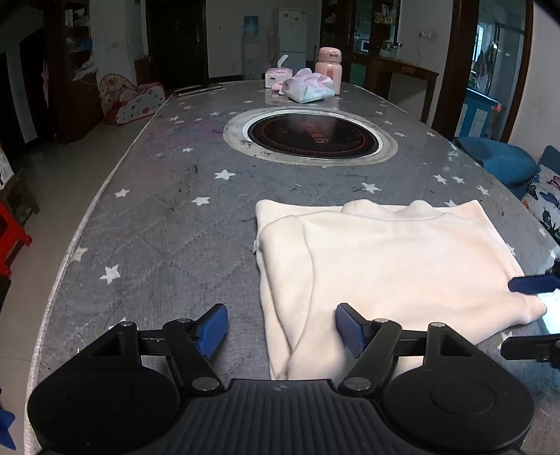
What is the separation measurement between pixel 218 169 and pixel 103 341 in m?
0.291

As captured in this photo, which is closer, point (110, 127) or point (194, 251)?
point (194, 251)

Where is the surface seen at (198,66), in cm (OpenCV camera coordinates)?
(-141.8, -308.9, 352.2)

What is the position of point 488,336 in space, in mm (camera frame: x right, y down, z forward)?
(165, 72, 149)

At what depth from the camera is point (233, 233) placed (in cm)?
24.0

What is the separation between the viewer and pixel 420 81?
77.28 inches

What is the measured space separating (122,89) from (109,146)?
4.726 feet

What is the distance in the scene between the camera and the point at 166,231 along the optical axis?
0.241m

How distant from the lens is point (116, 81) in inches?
103.77

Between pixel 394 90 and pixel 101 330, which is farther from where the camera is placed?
pixel 394 90

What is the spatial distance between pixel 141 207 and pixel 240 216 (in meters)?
0.124

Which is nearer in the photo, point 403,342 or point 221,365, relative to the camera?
point 403,342

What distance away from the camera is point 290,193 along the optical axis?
0.287 m

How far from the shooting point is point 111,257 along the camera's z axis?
0.215 metres

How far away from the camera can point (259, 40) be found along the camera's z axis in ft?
11.146

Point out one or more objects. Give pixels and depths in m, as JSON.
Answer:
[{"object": "grey star-patterned table", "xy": [168, 224], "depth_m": 0.249}, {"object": "wipes pack", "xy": [308, 86], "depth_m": 0.555}, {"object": "round black hotplate", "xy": [312, 135], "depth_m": 0.433}, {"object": "pink bottle", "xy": [328, 70], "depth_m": 0.614}, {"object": "cream folded garment", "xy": [392, 266], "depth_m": 0.189}, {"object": "tissue box", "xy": [278, 75], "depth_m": 0.677}]

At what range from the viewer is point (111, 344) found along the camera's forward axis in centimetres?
7.1

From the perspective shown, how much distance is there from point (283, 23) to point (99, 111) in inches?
123.20
